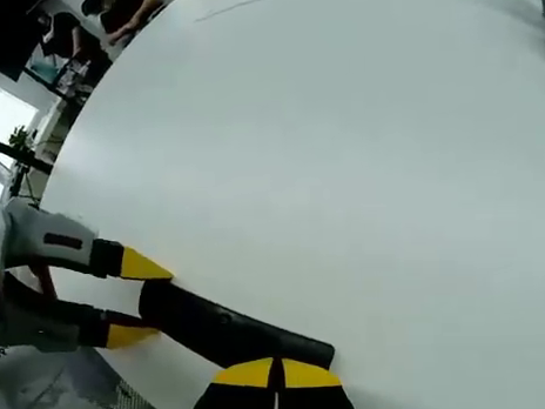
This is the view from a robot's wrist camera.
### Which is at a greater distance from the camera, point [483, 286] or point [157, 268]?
point [157, 268]

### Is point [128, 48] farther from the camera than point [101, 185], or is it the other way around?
point [128, 48]

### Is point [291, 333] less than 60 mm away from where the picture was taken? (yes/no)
No.

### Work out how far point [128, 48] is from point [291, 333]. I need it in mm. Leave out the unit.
865

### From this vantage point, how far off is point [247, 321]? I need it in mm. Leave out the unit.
137

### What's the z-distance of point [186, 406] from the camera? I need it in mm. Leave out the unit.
132

